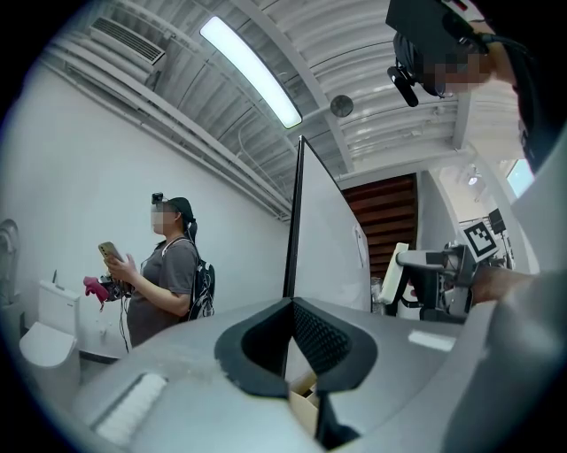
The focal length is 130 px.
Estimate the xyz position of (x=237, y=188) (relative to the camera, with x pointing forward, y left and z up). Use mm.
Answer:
(2003, 764, 641)

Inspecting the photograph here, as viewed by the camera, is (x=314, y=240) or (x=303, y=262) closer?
(x=303, y=262)

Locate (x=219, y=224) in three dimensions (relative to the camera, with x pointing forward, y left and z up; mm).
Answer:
(1658, 883, 53)

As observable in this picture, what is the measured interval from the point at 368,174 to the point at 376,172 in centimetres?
10.5

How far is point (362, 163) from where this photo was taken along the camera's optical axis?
1.57 metres

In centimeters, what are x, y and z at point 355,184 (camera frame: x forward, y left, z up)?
(167.0, -95.7, 60.5)

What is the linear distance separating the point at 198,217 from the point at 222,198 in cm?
44.7

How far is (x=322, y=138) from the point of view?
1.45 m

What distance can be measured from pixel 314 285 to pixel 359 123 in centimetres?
175.6

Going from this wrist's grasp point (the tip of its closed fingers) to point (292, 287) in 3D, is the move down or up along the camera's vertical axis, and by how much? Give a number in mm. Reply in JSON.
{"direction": "down", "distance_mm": 65}

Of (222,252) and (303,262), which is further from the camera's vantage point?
(222,252)

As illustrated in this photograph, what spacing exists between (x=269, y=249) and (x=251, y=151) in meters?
1.56

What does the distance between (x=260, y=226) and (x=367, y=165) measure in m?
1.83

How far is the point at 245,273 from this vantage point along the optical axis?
1.80 metres

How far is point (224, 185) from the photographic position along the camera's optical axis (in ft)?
6.00

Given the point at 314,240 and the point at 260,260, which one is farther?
the point at 260,260

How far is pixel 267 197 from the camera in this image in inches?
82.63

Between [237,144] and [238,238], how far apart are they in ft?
4.42

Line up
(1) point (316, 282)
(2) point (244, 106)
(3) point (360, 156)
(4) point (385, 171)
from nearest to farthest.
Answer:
(1) point (316, 282) < (2) point (244, 106) < (4) point (385, 171) < (3) point (360, 156)

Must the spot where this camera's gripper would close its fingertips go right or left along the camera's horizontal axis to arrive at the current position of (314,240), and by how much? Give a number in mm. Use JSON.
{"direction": "right", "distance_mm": 67}

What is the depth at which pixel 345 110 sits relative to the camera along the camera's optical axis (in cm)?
84.1

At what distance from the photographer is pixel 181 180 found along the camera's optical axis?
4.520ft

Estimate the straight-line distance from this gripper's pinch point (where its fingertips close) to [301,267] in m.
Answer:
0.18

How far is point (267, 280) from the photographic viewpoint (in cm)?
207.4

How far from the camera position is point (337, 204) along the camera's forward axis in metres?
0.59

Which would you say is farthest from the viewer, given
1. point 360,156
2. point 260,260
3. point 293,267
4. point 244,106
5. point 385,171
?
point 260,260

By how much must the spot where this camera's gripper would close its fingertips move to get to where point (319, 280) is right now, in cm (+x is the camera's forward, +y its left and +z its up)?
(22.4, -8.0, -8.6)
